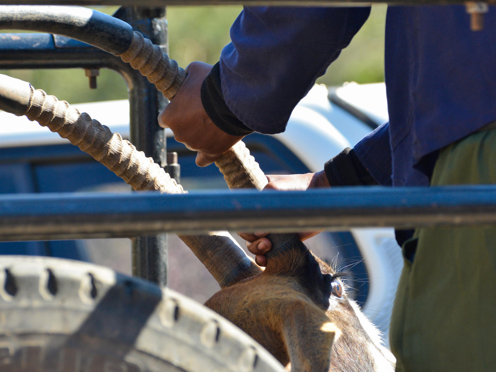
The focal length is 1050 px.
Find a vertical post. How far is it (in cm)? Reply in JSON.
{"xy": [149, 138], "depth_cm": 148.1}
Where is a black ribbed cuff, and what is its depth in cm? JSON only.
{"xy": [220, 105], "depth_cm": 125.9}
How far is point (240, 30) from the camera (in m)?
1.195
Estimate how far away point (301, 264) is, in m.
1.358
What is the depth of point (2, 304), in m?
0.849
